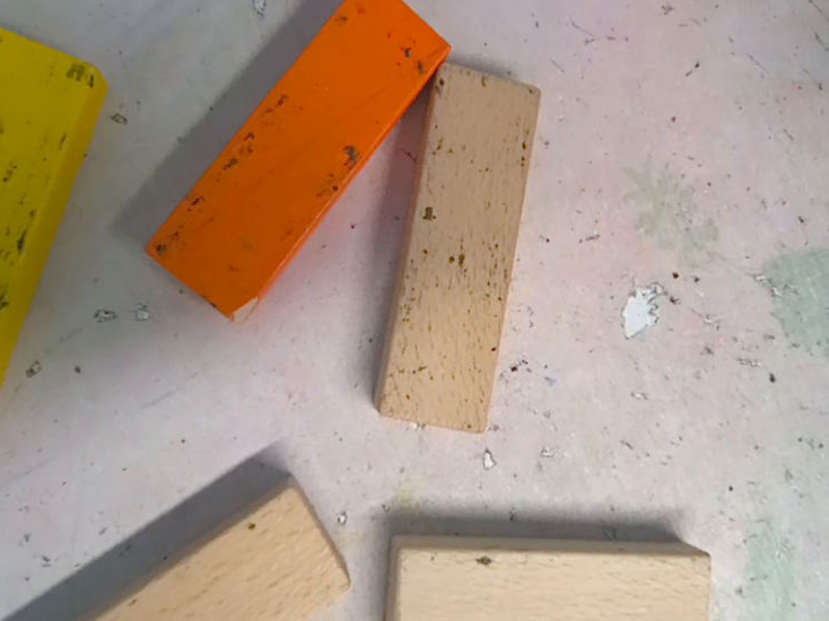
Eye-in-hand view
gripper aperture needed for the orange block located at <253, 206> (millimeters)?
around 28 millimeters
How big is the orange block located at <253, 206> along its longest side (millimeters)?
around 86 millimeters
